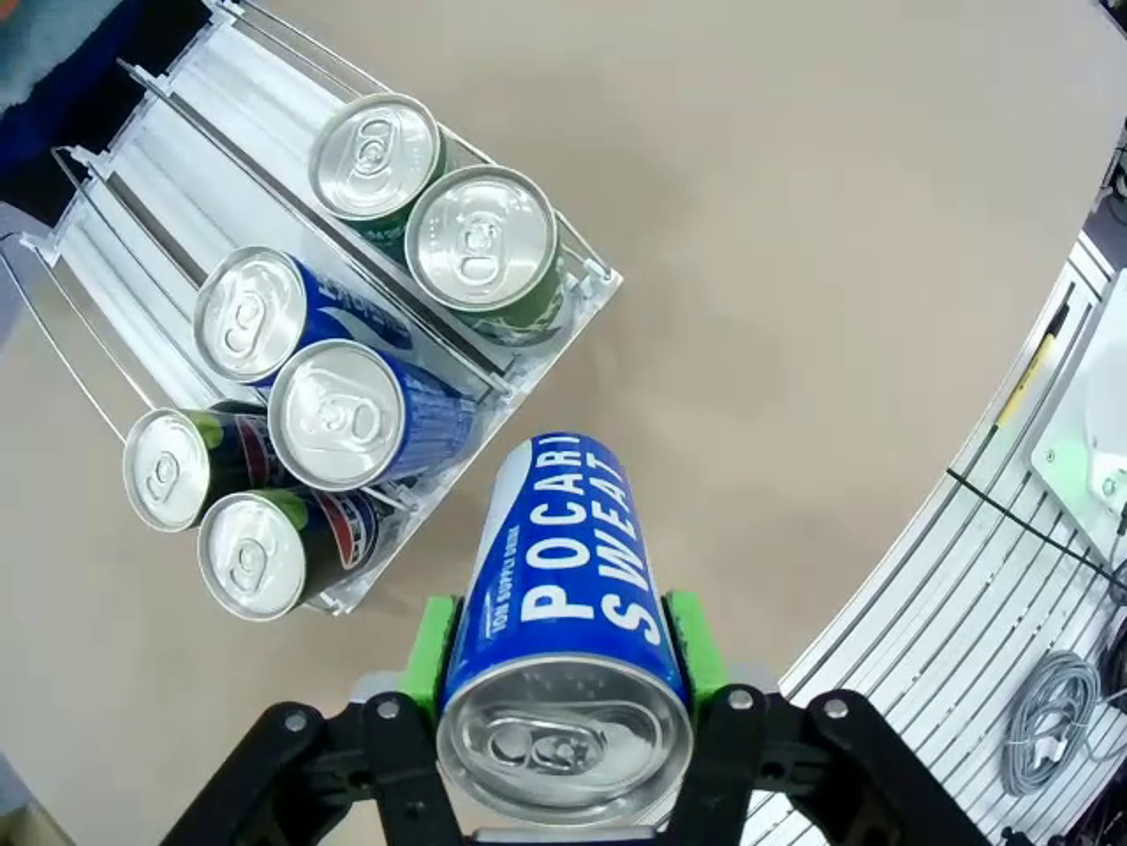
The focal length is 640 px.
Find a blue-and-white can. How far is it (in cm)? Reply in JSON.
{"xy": [566, 730], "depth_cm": 10.7}
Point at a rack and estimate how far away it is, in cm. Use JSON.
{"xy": [201, 177], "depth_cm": 35.6}
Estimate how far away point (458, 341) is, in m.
0.35
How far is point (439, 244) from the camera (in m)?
0.21
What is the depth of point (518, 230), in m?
0.21
